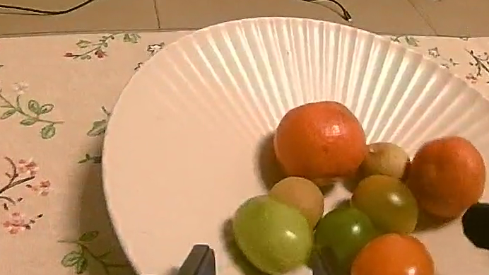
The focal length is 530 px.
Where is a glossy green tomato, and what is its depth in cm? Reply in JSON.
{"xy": [273, 234], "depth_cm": 19.1}
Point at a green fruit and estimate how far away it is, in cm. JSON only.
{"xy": [383, 199], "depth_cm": 22.4}
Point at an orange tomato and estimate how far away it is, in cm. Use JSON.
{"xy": [394, 256], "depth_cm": 18.3}
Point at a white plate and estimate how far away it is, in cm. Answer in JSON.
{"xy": [186, 144], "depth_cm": 22.7}
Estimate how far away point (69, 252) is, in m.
0.204
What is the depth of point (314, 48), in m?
0.285
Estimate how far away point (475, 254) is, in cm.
22.4
